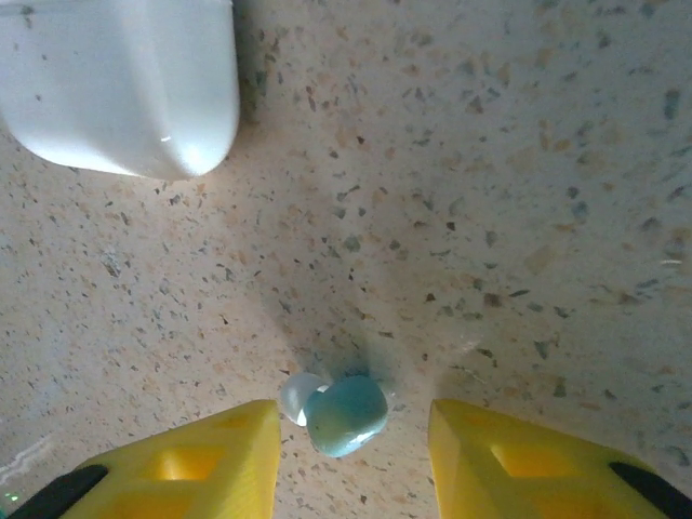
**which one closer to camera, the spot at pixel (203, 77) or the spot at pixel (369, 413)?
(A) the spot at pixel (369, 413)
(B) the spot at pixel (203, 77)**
B

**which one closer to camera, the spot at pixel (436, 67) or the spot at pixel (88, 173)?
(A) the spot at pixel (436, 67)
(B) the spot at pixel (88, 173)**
A

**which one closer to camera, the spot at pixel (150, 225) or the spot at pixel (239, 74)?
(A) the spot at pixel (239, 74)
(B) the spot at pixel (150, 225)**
A

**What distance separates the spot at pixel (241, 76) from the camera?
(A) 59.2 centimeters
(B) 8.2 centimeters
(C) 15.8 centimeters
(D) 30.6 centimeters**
B

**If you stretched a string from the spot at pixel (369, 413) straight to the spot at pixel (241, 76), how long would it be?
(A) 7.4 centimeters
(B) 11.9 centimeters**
A

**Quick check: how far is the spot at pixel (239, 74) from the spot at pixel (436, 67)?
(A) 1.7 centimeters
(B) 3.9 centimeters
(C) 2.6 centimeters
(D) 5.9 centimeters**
B

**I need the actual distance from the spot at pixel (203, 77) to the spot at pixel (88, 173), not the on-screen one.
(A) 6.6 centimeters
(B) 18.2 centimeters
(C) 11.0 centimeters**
A

